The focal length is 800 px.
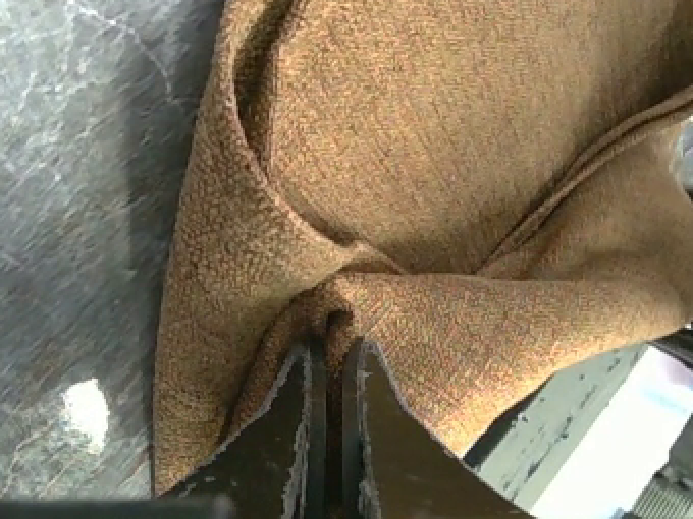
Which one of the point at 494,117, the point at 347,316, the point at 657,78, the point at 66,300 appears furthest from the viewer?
the point at 657,78

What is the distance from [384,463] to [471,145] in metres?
0.109

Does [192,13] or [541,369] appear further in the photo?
[541,369]

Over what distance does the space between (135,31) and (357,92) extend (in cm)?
5.0

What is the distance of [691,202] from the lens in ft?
0.813

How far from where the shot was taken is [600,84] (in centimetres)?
22.8

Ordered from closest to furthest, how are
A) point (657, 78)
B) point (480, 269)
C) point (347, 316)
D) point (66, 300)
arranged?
1. point (66, 300)
2. point (347, 316)
3. point (480, 269)
4. point (657, 78)

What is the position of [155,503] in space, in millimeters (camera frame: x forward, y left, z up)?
(34, 8, -10)

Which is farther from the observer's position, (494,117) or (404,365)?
(494,117)

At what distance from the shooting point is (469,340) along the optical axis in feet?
0.560

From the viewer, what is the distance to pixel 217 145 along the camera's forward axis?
0.114 m

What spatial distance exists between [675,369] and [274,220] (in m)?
0.588

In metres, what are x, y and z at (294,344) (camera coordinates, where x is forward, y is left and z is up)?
(0.141, 0.009, -0.015)

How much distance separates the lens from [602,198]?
0.236 m

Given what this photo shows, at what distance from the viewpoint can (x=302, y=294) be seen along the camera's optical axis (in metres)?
0.143

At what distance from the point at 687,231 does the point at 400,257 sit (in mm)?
111

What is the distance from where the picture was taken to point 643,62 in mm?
247

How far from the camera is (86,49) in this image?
0.096m

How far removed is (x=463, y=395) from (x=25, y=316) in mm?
95

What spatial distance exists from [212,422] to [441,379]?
0.049m

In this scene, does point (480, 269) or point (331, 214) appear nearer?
point (331, 214)

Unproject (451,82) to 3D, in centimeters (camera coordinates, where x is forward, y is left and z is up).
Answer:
(16.4, -2.2, 3.6)

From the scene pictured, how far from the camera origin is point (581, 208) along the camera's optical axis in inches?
9.20
